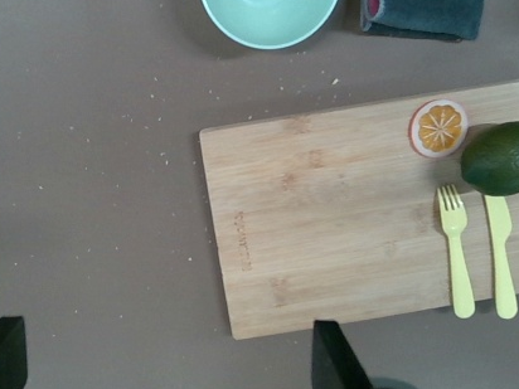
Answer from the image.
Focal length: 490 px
Q: Which way must the orange slice at (439, 124) move to reach the wooden cutting board at (324, 205), left or right?
A: Left
Q: Answer right or left: where is the yellow fork at (452, 212) relative to the wooden cutting board at (324, 205) in the photo?
A: Right
Q: The gripper's maximum opening is 13cm. Is the orange slice at (439, 124) narrow enough to go between the fingers? Write 1 for yes and 0 for no.
A: 1
